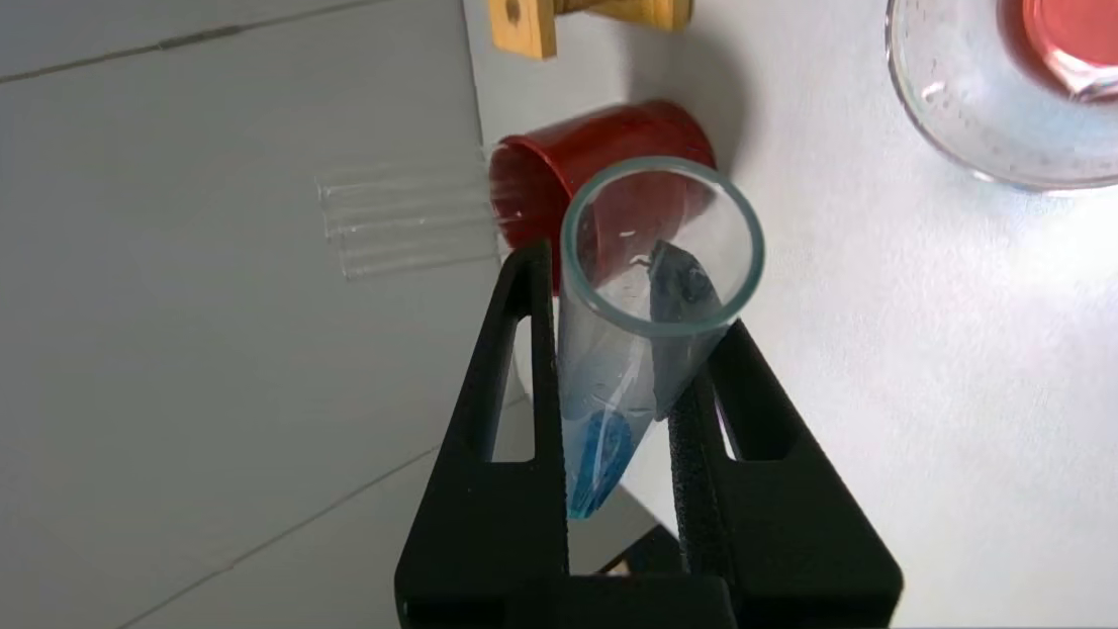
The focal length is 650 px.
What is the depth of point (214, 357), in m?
0.478
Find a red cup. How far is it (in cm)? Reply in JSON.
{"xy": [550, 160], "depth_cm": 28.3}
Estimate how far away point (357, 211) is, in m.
0.496
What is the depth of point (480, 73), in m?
0.491
